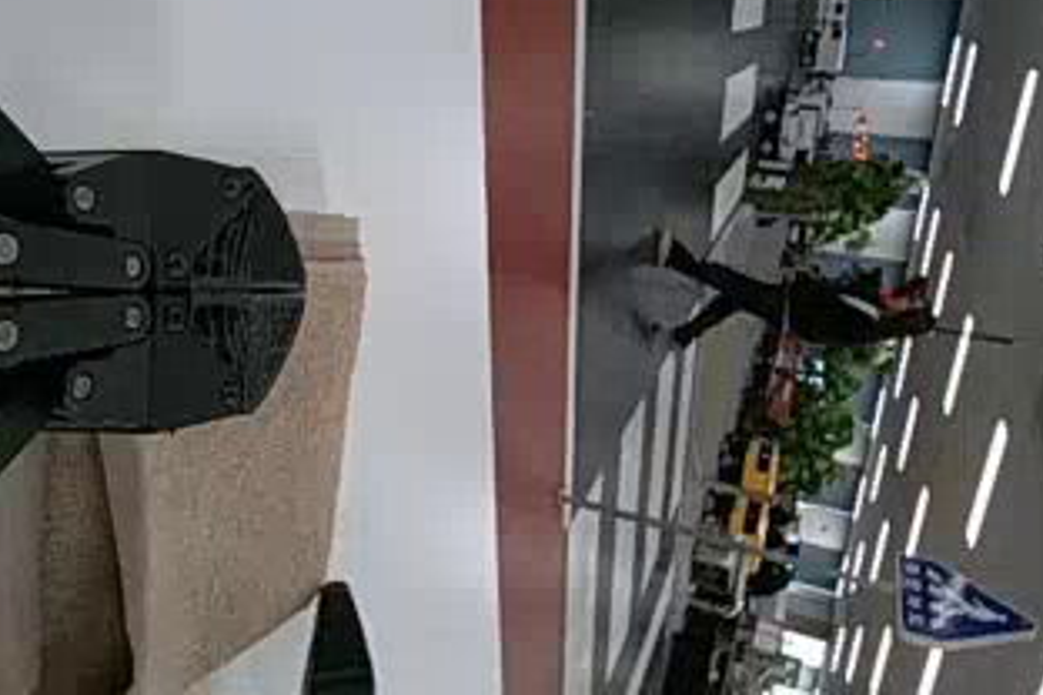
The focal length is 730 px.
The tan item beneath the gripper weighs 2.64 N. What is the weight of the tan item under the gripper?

The tan item weighs 2.64 N.

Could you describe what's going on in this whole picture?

The view is turned on its side, with a black gripper over a tan, textured item on a whitish surface. Past a reddish-brown strip is a dark floor with white crossing stripes, where a person in dark clothes is walking. Plants, a blue triangular sign and rows of bright ceiling lights are also in view.

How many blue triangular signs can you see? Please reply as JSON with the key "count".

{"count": 1}

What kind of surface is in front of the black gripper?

A smooth, whitish surface.

